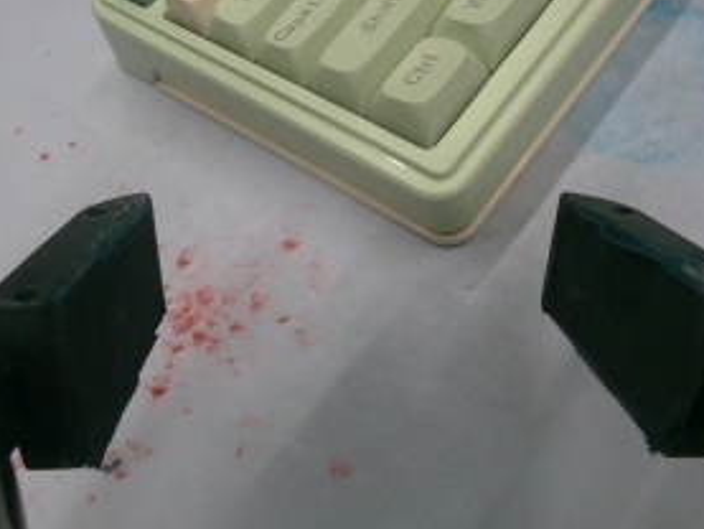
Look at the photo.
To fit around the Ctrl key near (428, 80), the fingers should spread 2.2 centimeters.
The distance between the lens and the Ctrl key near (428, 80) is 11.6 centimeters.
